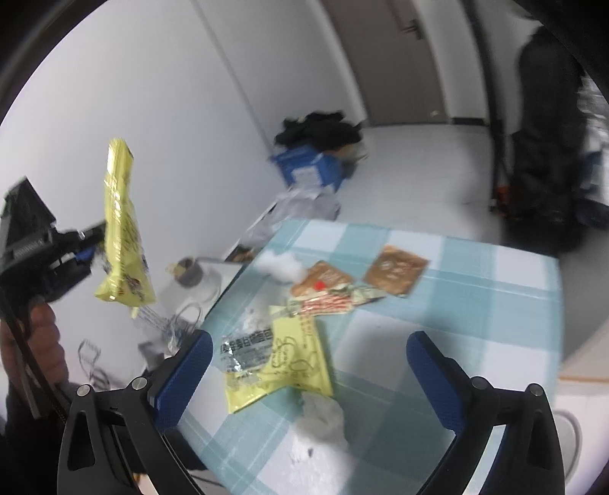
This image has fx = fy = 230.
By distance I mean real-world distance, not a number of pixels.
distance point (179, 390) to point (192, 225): 1.018 m
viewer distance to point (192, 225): 0.941 m
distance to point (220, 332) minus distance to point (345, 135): -0.895 m
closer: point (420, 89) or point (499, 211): point (499, 211)
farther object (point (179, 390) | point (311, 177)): point (311, 177)
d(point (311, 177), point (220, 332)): 1.153 m
